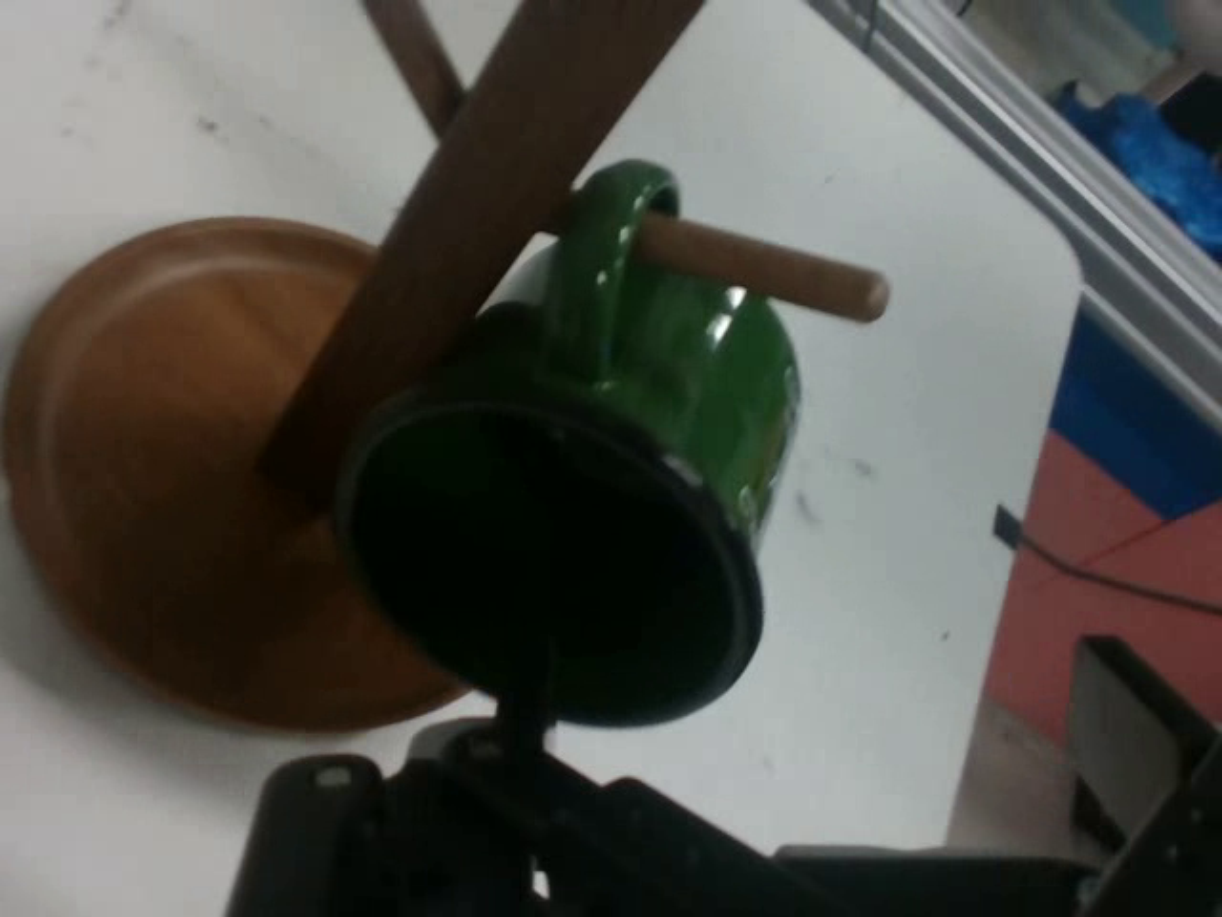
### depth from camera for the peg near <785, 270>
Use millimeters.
203

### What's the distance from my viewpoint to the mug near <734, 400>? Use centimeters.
23.4

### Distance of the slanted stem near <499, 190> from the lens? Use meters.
0.212

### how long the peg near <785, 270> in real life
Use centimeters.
4.6

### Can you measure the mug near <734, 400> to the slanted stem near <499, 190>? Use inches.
2.5

